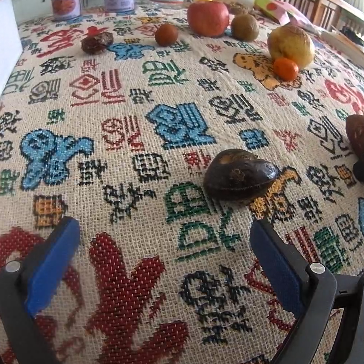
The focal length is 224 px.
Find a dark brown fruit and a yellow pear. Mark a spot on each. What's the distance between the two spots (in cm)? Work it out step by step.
Dark brown fruit: pixel (240, 178), depth: about 11.4 cm
Yellow pear: pixel (291, 45), depth: about 21.9 cm
Gap across the image: about 19.2 cm
Depth gap = 21.9 - 11.4 = 10.5 cm
Straight-line distance = sqrt(gap across the image^2 + depth gap^2) = sqrt(19.2^2 + 10.5^2) = 21.9 cm
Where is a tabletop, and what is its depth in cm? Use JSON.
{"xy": [129, 92], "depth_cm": 19.5}
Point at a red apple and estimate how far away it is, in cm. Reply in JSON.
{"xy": [207, 17], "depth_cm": 27.2}
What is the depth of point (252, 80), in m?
0.225
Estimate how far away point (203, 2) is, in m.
0.271
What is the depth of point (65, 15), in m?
0.359
